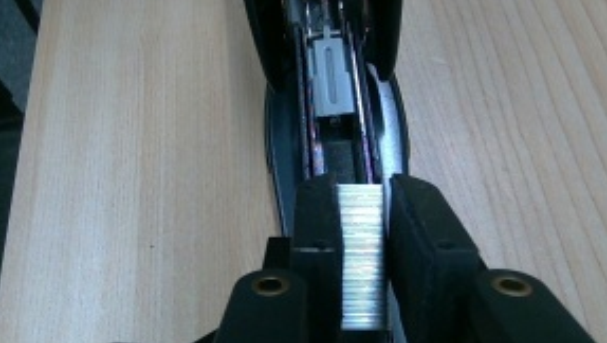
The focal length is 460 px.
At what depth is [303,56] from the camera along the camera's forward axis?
151mm

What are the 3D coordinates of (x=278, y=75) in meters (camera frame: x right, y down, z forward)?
(-0.008, -0.033, 0.158)

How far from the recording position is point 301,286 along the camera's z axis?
0.070m

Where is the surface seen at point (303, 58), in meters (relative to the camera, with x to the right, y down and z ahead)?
(0.000, -0.037, 0.151)

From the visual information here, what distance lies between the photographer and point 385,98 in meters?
0.166

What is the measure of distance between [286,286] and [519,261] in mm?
117

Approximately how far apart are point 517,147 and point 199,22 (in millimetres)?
150

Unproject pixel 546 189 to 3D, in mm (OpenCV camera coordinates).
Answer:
(90, 7, 166)

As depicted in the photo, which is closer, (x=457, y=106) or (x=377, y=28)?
(x=377, y=28)

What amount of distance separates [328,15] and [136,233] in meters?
0.106

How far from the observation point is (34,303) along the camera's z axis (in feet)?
0.550

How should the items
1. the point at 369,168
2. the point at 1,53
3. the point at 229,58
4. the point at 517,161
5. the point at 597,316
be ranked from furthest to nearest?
the point at 1,53 → the point at 229,58 → the point at 517,161 → the point at 597,316 → the point at 369,168

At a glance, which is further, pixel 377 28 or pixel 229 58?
pixel 229 58

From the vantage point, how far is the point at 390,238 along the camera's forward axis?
0.101 metres

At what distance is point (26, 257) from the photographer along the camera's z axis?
6.92 inches

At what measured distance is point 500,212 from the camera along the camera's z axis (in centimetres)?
16.4

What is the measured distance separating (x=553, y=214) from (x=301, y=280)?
128 mm

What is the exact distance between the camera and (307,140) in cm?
14.1

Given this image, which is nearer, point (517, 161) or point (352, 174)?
point (352, 174)

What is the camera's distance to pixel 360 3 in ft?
0.497

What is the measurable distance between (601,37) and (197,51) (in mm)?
176

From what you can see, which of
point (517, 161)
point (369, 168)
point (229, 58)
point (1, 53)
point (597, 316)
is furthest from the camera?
point (1, 53)

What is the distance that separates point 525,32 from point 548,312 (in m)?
0.169
